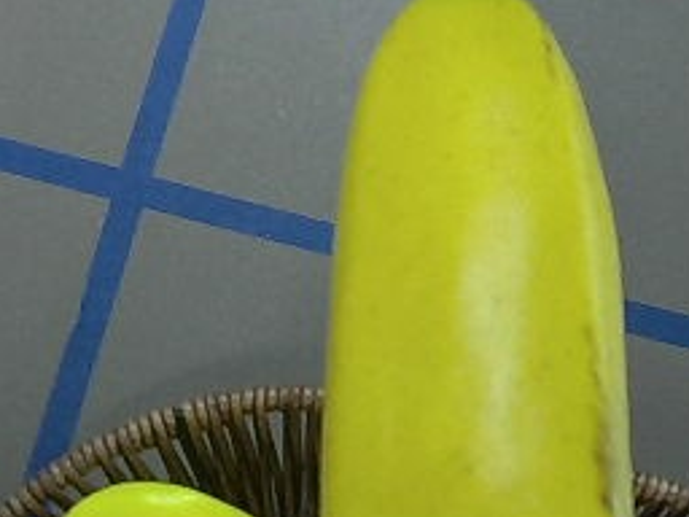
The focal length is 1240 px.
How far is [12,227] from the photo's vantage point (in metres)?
0.40

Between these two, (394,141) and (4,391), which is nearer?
(394,141)

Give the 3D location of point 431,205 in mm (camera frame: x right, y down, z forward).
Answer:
(10, -6, 138)

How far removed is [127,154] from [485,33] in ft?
0.85

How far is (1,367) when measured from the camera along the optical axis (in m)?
0.38

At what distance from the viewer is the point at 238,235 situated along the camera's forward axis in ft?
1.30

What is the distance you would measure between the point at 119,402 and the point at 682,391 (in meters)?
0.18

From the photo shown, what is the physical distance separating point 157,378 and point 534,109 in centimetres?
25.6

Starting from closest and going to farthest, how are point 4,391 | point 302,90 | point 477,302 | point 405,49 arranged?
point 477,302, point 405,49, point 4,391, point 302,90

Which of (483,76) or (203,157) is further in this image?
(203,157)

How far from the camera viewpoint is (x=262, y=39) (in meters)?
0.41

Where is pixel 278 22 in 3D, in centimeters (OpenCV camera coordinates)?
(-2.2, -7.8, 41.3)

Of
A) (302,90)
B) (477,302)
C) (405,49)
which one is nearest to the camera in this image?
(477,302)

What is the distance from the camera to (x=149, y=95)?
405 millimetres

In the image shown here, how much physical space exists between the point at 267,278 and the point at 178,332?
3.2 centimetres

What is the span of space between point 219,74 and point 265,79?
1.5 cm

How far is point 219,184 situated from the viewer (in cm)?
39.9

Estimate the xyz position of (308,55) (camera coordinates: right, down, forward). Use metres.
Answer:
(-0.012, -0.067, 0.411)

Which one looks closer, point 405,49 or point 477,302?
point 477,302

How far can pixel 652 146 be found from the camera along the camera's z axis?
40.7cm

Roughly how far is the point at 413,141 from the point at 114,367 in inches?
10.10

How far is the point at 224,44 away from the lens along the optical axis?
411 mm

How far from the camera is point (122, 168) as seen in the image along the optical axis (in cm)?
39.9
